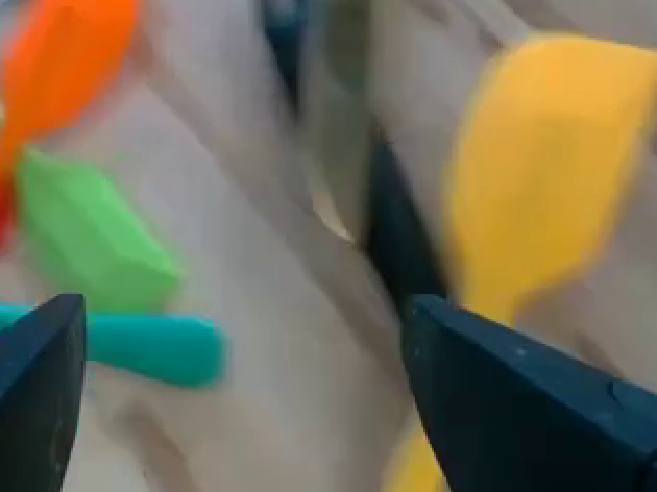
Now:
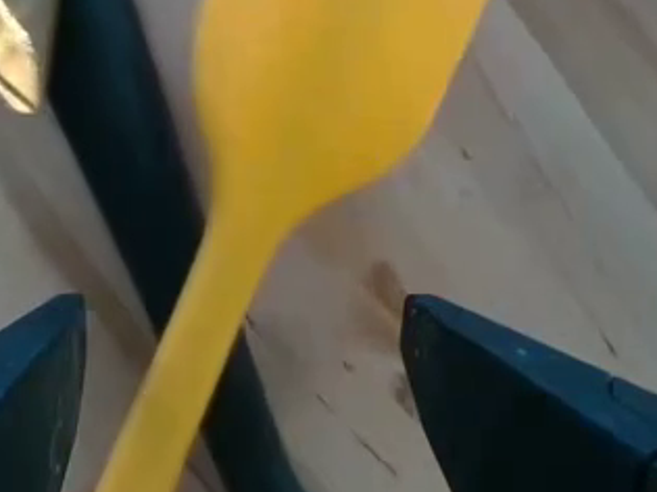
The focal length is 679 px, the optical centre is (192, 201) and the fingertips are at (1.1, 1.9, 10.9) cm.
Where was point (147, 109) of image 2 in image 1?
[417, 242]
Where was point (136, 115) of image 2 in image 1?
[411, 245]
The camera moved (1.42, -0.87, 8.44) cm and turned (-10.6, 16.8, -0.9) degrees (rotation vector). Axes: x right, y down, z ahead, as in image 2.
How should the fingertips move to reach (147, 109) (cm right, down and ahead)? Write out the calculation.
In image 1: (417, 242)
Lens distortion: small
With the camera's turn undone = (417, 242) rotated by (10.6, -16.8, 0.9) degrees = (211, 118)
Shift in x = 211 - 147 = 64 px
Pixels from centre = 211 - 192 = 19 px
Depth = (focal length * move right - pixels from centre * move ahead) / shift = (679 * 1.42 - 19 * 8.44) / 64 = (964.18 - 160.36) / 64 = 803.82 / 64 = 12.6 cm
Right of the camera = (x - centre x) * depth / focal length = (147 - 192) * 12.6 / 679 = -0.8 cm
Down from the camera = (y - centre y) * depth / focal length = (109 - 201) * 12.6 / 679 = -1.7 cm
Offset = (right, down, depth) - fingertips = (-0.8, -1.7, 12.6) - (1.1, 1.9, 10.9) = (-1.9, -3.6, 1.7) cm
Between the fingers? no
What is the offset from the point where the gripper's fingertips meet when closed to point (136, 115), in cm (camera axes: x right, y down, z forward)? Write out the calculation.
In image 1: (411, 245)
Lens distortion: small
With the camera's turn undone = (411, 245) rotated by (10.6, -16.8, 0.9) degrees = (205, 121)
Shift in x = 205 - 136 = 69 px
Pixels from centre = 205 - 192 = 13 px
Depth = (focal length * move right - pixels from centre * move ahead) / shift = (679 * 1.42 - 13 * 8.44) / 69 = (964.18 - 109.72) / 69 = 854.46 / 69 = 12.4 cm
Right of the camera = (x - centre x) * depth / focal length = (136 - 192) * 12.4 / 679 = -1.0 cm
Down from the camera = (y - centre y) * depth / focal length = (115 - 201) * 12.4 / 679 = -1.6 cm
Offset = (right, down, depth) - fingertips = (-1.0, -1.6, 12.4) - (1.1, 1.9, 10.9) = (-2.1, -3.5, 1.5) cm
Between the fingers? no
